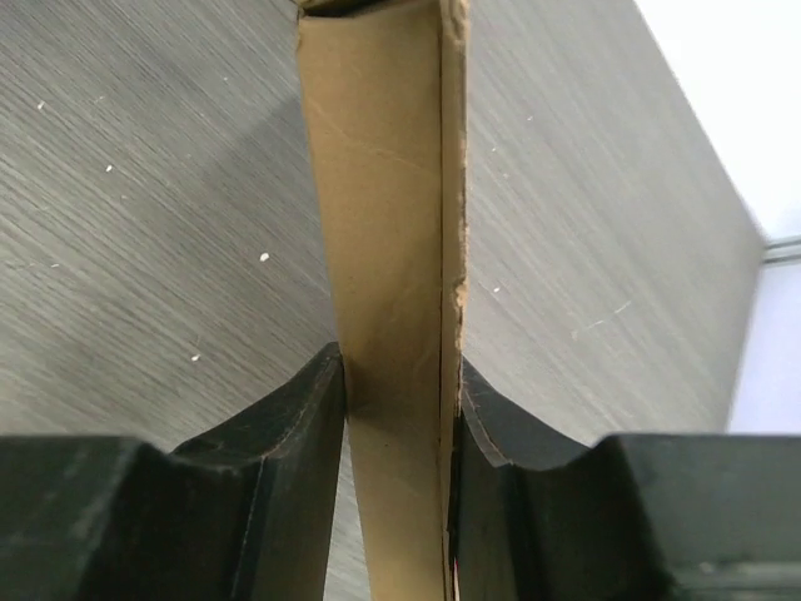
the cardboard sheet near (382, 65) offset from the gripper tips along pointing direction:
0.9in
